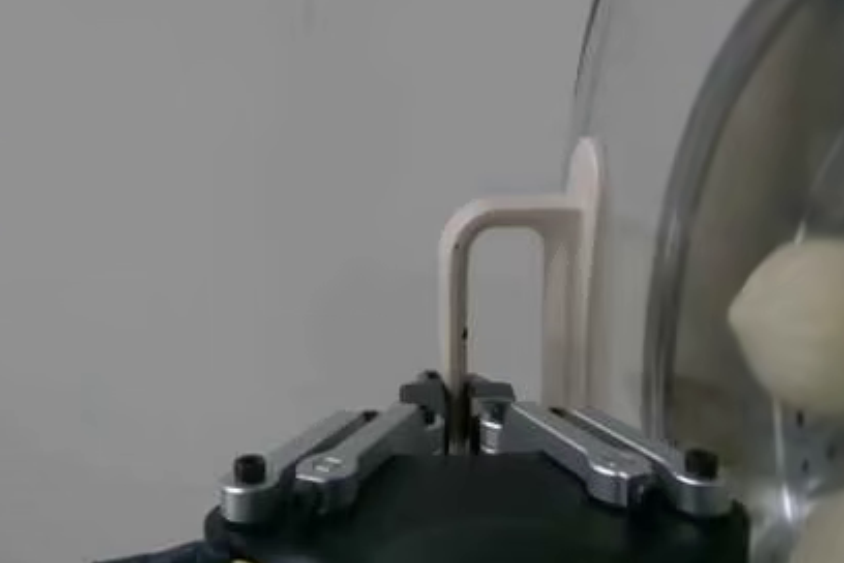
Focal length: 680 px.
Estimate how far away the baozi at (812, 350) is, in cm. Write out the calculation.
Actual span ≈ 7.6 cm
Edge pixels: (812, 239), (812, 415)
Apparent span = 415 - 239 = 176 px
Distance from the camera = focal length × actual span / apparent span = 680 × 7.6 / 176 = 29.4 cm
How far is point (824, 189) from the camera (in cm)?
32.9
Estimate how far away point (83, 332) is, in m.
0.53
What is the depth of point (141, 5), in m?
0.50
